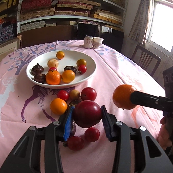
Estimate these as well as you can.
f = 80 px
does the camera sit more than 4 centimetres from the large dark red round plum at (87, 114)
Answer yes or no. yes
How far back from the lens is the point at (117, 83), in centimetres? 27.7 centimetres, roughly.
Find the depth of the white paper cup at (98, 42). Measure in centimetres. It's about 51.7 centimetres away.
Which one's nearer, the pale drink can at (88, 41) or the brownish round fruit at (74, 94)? Going with the brownish round fruit.
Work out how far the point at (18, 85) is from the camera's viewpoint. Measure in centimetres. That's 20.9 centimetres.
